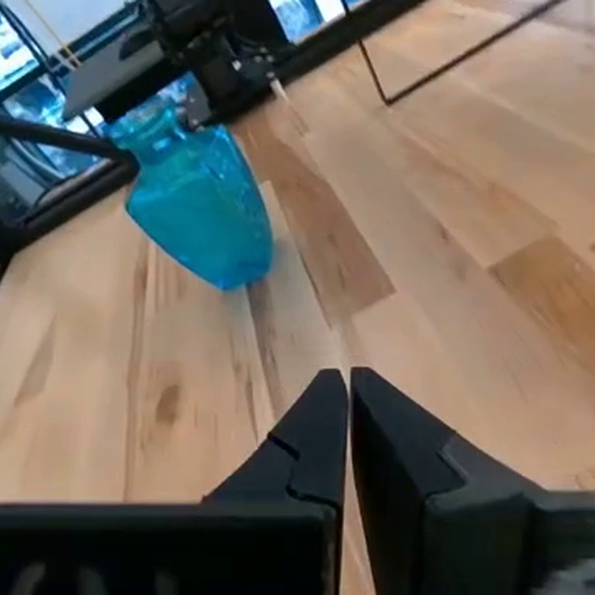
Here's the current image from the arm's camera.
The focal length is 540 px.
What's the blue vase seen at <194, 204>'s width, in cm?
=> 8.1 centimetres.
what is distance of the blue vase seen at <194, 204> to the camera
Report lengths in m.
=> 0.332 metres.
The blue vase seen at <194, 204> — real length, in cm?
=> 12.9 centimetres.
